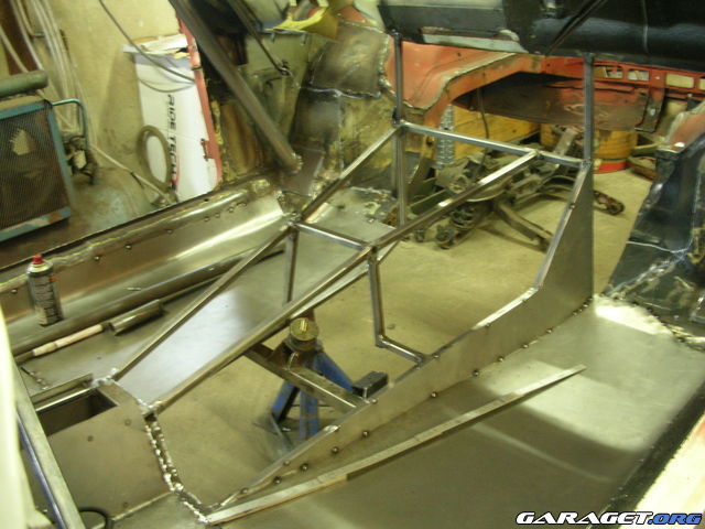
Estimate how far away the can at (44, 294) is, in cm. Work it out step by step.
Edge pixels: (35, 255), (50, 325)
Real size ≈ 19.5 cm
Size in pixels = √((50 - 35)² + (325 - 255)²) = 72 px
Focal length ≈ 710 px
Distance = focal length · real size / size in pixels = 710 · 19.5 / 72 = 192.3 cm
